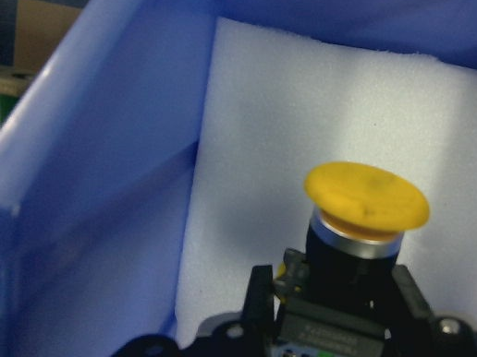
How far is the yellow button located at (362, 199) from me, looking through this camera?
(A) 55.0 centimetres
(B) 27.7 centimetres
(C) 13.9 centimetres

C

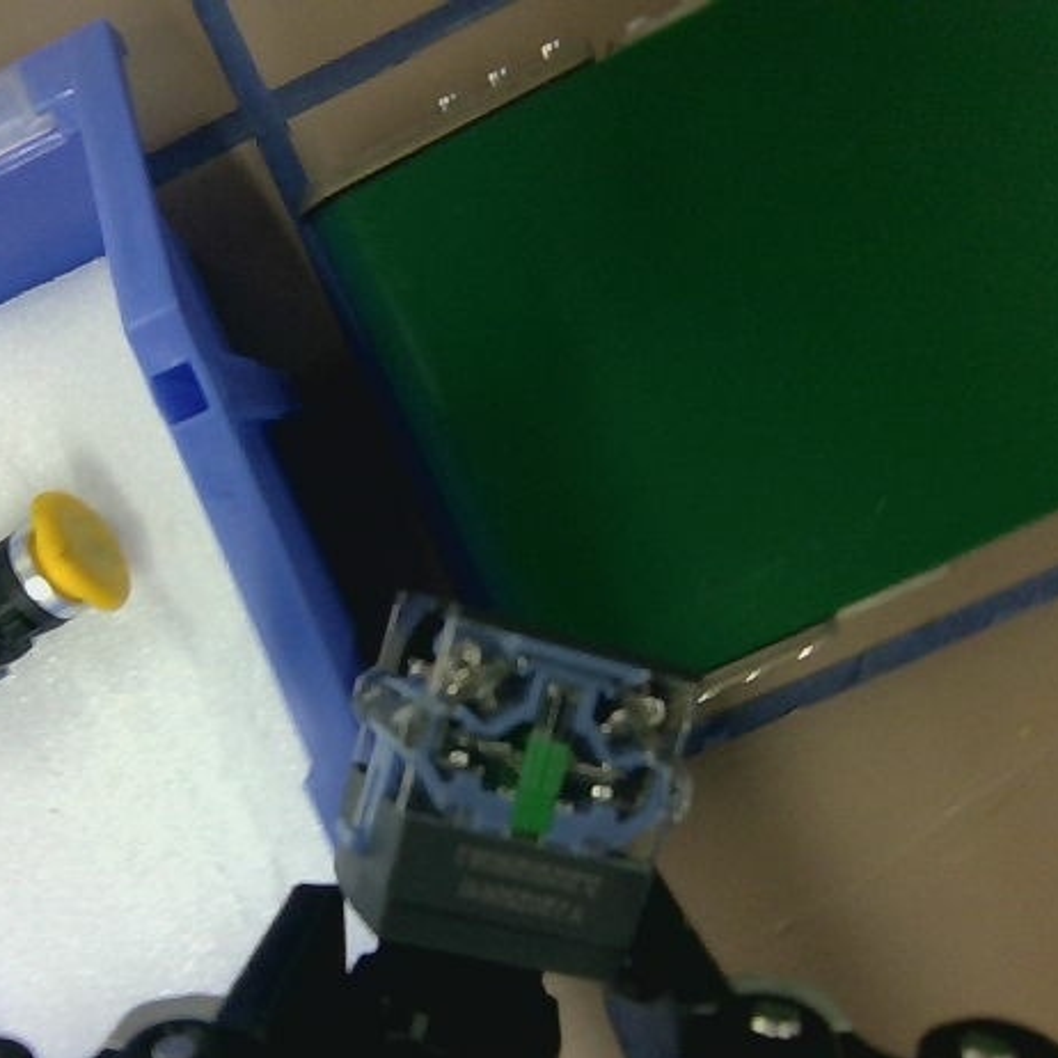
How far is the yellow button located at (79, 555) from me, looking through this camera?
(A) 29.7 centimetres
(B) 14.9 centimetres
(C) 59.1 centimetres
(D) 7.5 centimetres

A

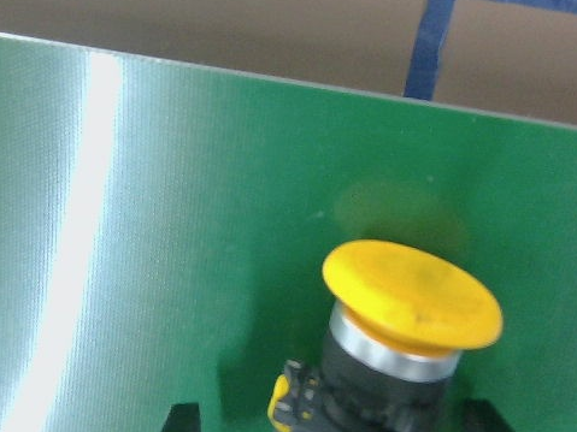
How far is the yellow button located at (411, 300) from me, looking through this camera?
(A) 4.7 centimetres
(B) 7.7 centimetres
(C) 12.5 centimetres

C

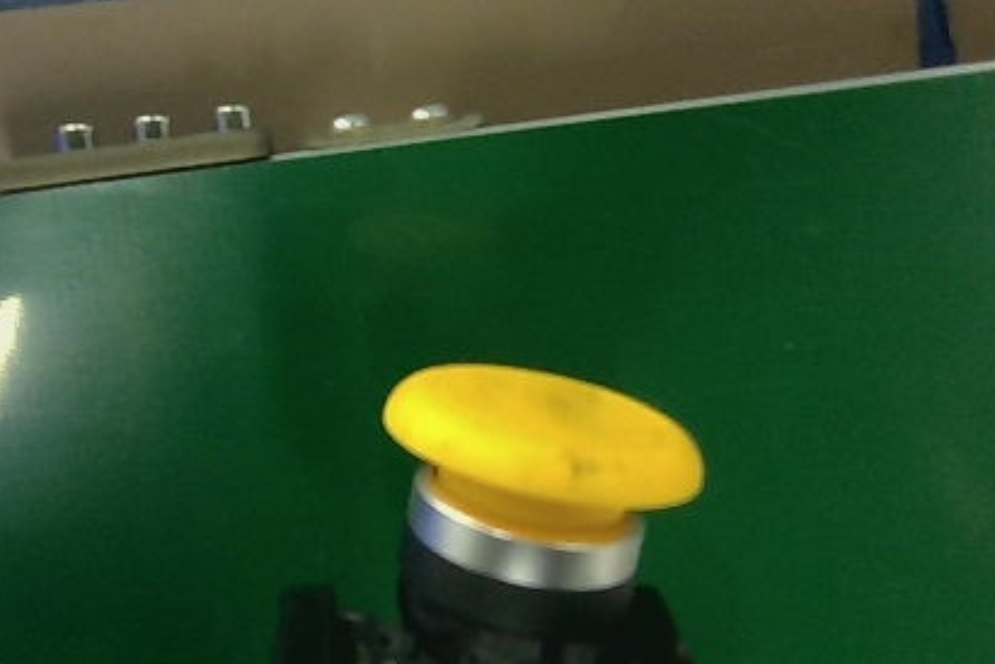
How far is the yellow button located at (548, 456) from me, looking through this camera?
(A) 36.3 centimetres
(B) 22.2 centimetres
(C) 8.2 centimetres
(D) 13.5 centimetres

D

